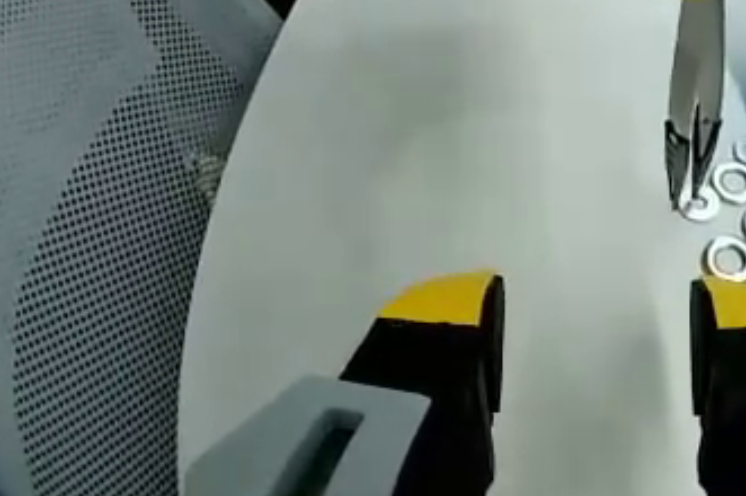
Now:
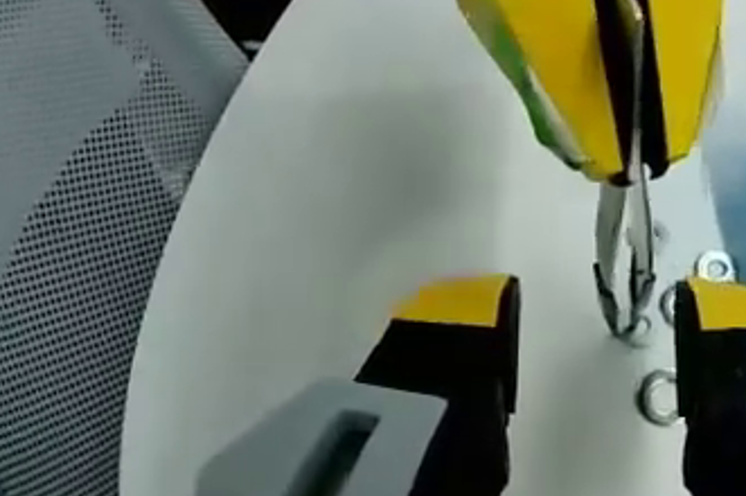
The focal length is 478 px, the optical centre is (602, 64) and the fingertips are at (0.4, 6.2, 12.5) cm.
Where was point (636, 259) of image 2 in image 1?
[701, 109]
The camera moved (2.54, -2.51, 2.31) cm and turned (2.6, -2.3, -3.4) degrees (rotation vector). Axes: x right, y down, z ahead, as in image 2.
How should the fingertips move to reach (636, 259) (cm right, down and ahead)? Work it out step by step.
Match in image 1: (701, 109)
Lens distortion: too large to triangulate
Estimated depth: about 9.4 cm
Right of the camera: about 0.7 cm
Down from the camera: about 4.1 cm
Offset = (right, down, depth) - fingertips = (0.7, 4.1, 9.4) - (0.4, 6.2, 12.5) = (0.3, -2.1, -3.1) cm
Between the fingers? no
